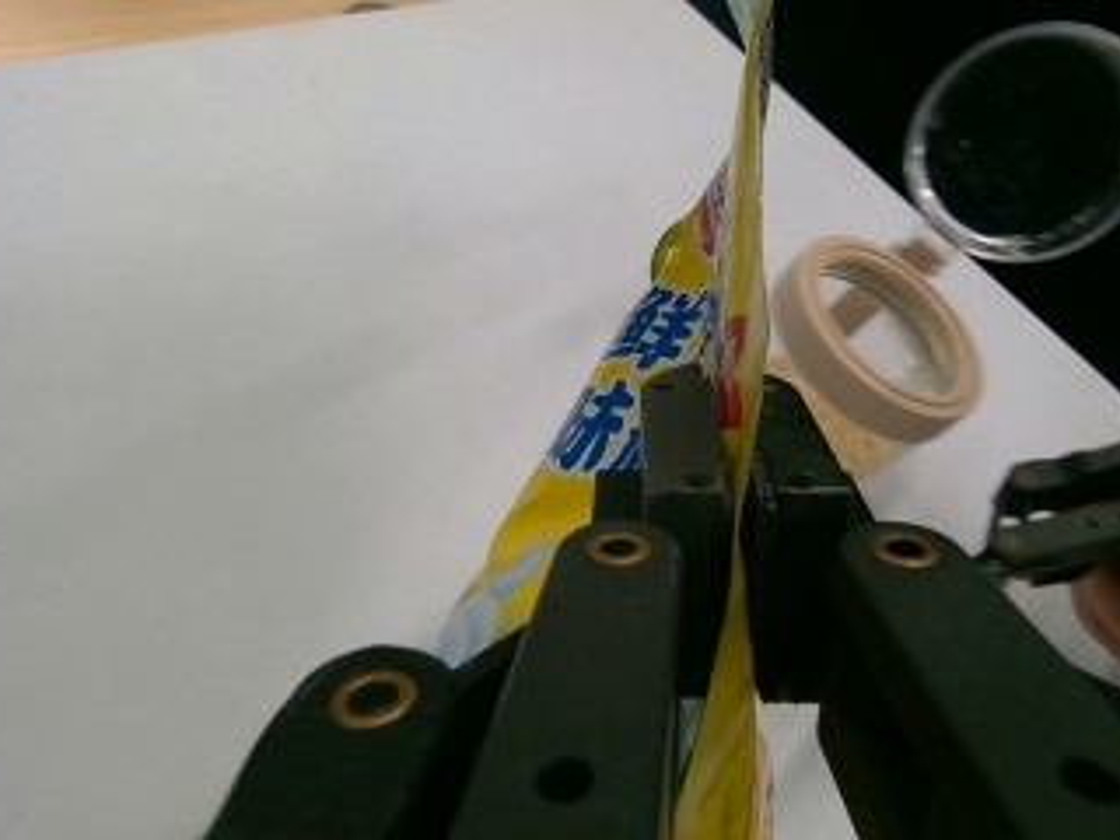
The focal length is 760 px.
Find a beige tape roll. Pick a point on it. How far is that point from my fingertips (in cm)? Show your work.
Where the fingertips would meet: at (705, 433), depth ≈ 11.2 cm
Beige tape roll: at (908, 414), depth ≈ 24.2 cm
Forward = object depth - fingertip depth = 24.2 - 11.2 = 13.0 cm
Right of the fingertips ≈ 7.6 cm
Down from the fingertips ≈ -0.4 cm
Total distance = sqrt(forward^2 + right^2 + down^2) = sqrt(13.0^2 + 7.6^2 + (-0.4)^2) = 15.1 cm
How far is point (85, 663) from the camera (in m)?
0.187
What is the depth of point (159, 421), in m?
0.226
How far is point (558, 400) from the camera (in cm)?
29.9
